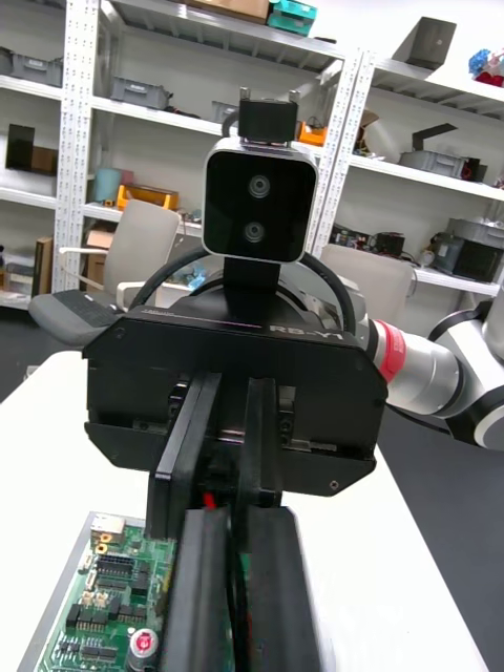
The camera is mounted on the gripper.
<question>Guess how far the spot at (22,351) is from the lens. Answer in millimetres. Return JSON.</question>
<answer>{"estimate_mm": 2237}</answer>
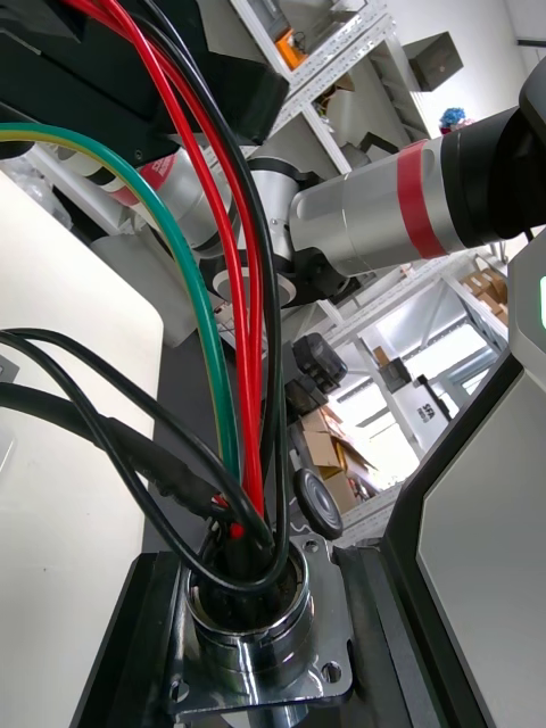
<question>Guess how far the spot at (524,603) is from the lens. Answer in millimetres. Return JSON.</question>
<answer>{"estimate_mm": 153}</answer>
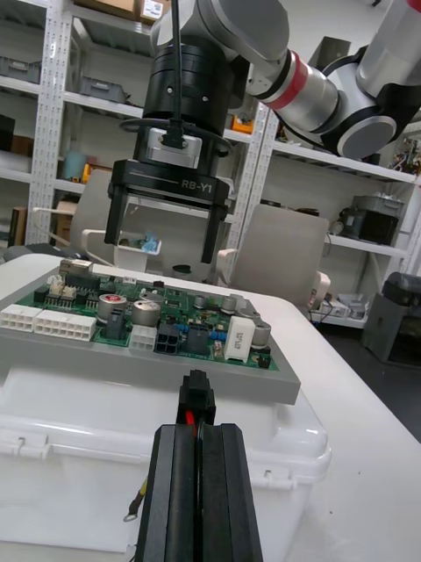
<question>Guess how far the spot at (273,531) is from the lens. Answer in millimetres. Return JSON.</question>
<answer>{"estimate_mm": 229}</answer>
